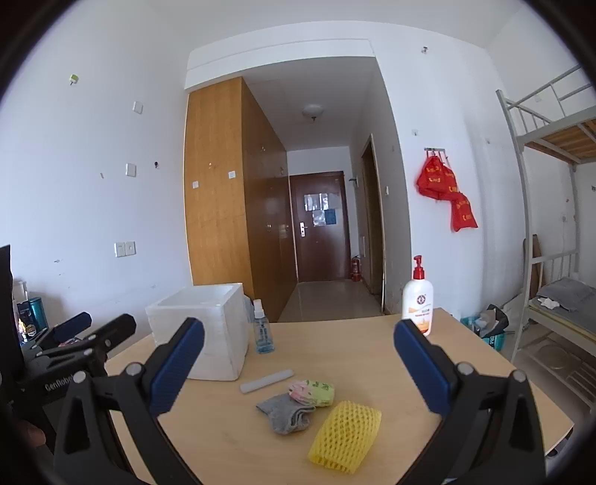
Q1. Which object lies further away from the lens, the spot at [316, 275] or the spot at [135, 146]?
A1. spot at [316, 275]

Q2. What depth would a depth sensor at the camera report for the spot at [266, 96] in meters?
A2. 2.12

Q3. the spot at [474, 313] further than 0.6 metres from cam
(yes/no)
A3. Yes

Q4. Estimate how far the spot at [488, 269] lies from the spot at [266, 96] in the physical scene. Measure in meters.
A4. 2.85

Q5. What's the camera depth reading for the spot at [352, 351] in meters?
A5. 0.47

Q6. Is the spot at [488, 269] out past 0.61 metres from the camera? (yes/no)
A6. Yes

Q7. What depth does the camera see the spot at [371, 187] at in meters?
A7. 2.90

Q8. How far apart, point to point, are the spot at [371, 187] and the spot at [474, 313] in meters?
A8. 2.05

